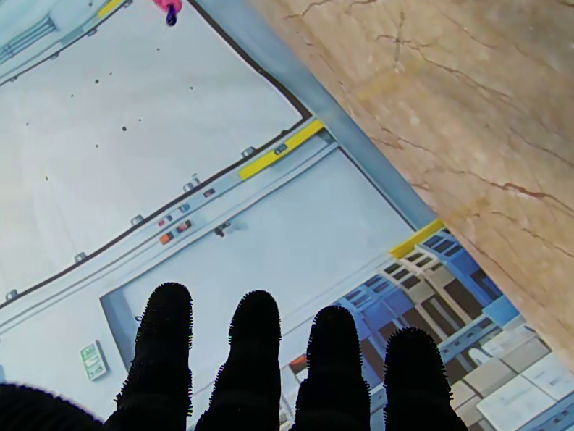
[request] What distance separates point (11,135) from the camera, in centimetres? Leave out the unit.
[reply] 64.7
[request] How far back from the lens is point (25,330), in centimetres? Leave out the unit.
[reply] 47.3
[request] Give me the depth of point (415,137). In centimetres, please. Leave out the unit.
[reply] 41.9
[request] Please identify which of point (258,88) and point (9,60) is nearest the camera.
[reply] point (258,88)
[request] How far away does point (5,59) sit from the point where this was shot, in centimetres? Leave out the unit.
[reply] 76.4
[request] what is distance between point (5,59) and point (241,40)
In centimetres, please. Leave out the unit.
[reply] 52.4
